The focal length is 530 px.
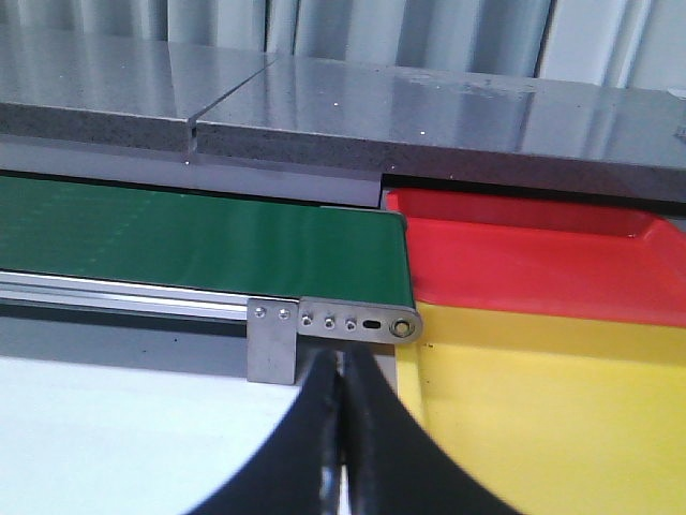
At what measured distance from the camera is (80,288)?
0.341m

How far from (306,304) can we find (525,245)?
13.47 inches

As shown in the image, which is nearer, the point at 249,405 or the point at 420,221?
the point at 249,405

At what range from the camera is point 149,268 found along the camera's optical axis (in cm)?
35.7

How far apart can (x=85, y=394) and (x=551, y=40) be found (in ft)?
3.744

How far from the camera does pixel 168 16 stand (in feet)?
3.860

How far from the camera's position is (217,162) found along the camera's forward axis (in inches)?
24.70

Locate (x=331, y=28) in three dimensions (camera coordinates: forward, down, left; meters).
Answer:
(1.184, -0.483, 0.018)

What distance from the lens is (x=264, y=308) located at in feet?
1.120

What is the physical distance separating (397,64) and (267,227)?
0.898m

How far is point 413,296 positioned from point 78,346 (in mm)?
245

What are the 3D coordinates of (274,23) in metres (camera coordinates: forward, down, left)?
(1.157, -0.483, 0.142)

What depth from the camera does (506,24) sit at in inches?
45.79

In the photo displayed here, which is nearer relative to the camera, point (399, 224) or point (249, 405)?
point (249, 405)

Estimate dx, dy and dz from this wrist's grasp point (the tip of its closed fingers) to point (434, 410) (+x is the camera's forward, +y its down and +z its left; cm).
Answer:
(23.6, 7.8, -6.0)

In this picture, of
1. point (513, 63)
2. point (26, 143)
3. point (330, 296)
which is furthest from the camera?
point (513, 63)

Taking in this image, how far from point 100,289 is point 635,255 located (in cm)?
54.1

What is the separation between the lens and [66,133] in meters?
0.611

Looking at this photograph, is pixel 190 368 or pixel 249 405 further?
pixel 190 368

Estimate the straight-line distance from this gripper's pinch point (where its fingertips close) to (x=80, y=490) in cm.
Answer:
24.1

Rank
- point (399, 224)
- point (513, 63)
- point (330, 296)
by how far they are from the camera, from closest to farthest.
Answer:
1. point (330, 296)
2. point (399, 224)
3. point (513, 63)

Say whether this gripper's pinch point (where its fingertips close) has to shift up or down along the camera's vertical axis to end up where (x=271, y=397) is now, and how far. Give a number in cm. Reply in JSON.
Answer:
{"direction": "down", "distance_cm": 7.1}

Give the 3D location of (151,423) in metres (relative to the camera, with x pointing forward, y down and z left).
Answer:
(0.329, 0.110, 0.116)

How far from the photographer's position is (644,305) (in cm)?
49.5

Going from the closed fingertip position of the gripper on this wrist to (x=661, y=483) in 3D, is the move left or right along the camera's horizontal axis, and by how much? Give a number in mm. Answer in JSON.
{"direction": "right", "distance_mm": 187}

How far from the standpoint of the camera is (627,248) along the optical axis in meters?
0.604

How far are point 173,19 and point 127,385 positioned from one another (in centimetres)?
103.8
